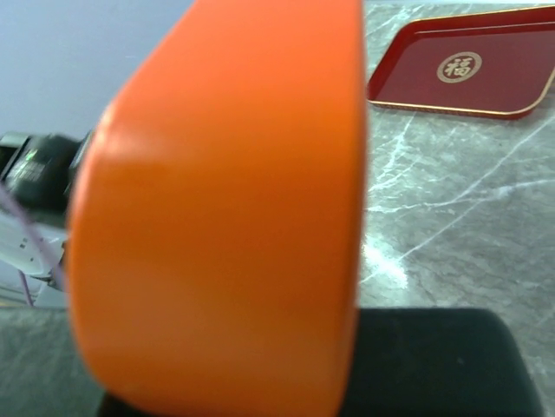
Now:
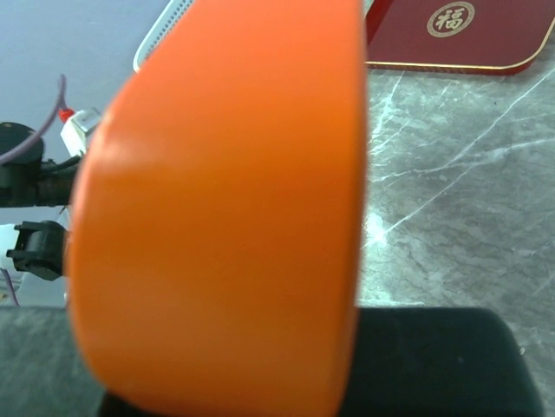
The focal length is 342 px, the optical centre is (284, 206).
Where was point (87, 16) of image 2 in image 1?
[123, 51]
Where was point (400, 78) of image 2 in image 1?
[411, 118]
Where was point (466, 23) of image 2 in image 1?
[474, 71]
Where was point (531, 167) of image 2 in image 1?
[534, 204]
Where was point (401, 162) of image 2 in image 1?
[412, 195]
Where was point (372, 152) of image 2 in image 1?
[384, 185]
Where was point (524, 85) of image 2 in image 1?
[526, 129]
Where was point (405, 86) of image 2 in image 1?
[416, 125]
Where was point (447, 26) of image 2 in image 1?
[456, 73]
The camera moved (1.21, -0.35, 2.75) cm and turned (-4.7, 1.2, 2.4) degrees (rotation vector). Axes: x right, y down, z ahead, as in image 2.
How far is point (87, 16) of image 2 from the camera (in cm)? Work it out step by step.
Match in image 1: (123, 51)
Lens distortion: small
Without the rotation = (123, 51) rotated by (4.7, -1.2, -2.4) degrees = (100, 21)
Disparity in x = 100 - 87 = 13 px
Pixels from centre = 100 - 284 = -184 px
Depth = (focal length * move right - pixels from centre * move ahead) / disparity = (342 * 1.21 - (-184) * 2.75) / 13 = (413.82 - (-506)) / 13 = 919.82 / 13 = 70.8 cm
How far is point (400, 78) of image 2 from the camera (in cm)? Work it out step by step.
Match in image 1: (411, 118)
Lens distortion: small
Without the rotation = (411, 118) rotated by (4.7, -1.2, -2.4) degrees = (402, 83)
Disparity in y = 83 - 78 = 5 px, too small to triangulate
Depth: about 44.4 cm
